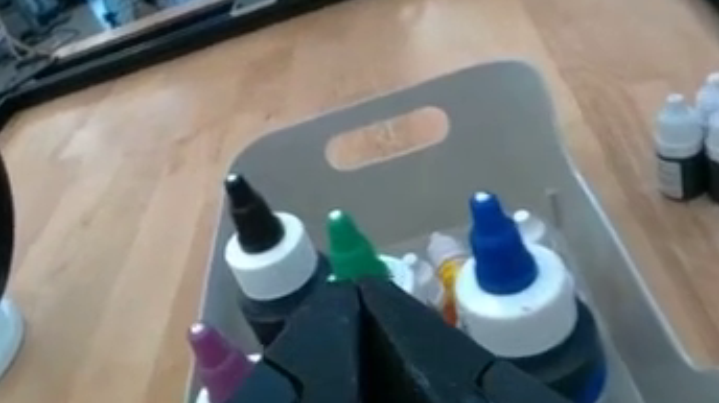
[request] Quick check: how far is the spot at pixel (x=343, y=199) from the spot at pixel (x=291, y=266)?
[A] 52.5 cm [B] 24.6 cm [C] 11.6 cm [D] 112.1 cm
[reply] C
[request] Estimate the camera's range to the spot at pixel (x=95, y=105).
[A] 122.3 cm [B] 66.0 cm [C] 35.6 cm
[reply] B
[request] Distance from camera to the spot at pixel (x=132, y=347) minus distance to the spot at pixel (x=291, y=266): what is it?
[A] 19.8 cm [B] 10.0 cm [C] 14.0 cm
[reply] C
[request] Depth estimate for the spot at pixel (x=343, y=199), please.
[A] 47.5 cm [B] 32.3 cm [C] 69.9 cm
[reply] B
